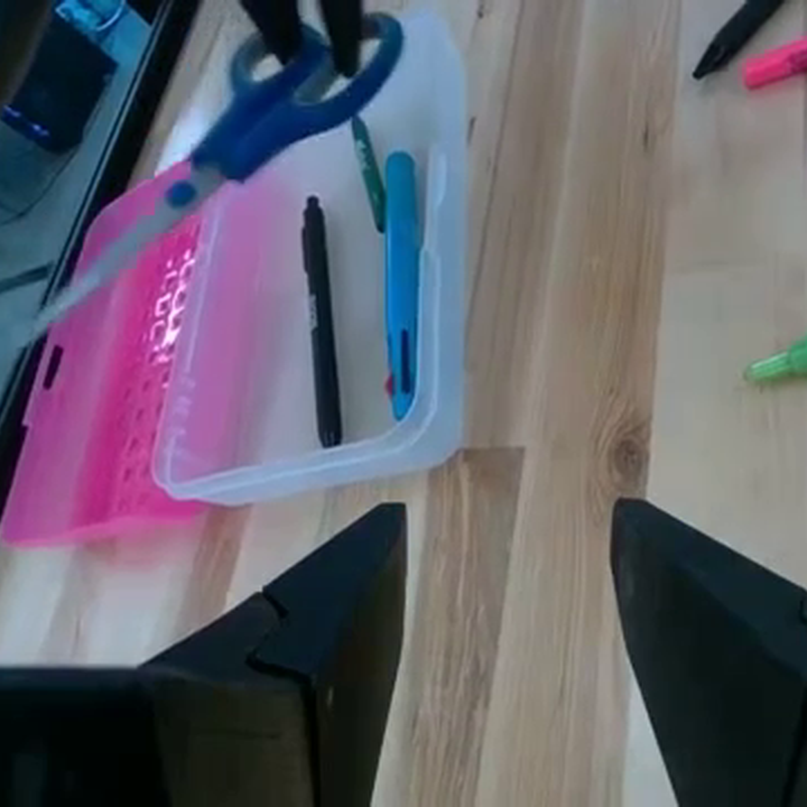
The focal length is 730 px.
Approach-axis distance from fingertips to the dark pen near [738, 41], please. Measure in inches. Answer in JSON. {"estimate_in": 7.4}
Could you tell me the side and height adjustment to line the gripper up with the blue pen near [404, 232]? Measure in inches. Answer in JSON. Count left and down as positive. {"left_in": 1.1, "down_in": -0.9}
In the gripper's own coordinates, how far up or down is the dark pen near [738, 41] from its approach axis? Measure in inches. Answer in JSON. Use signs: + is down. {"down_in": -3.6}
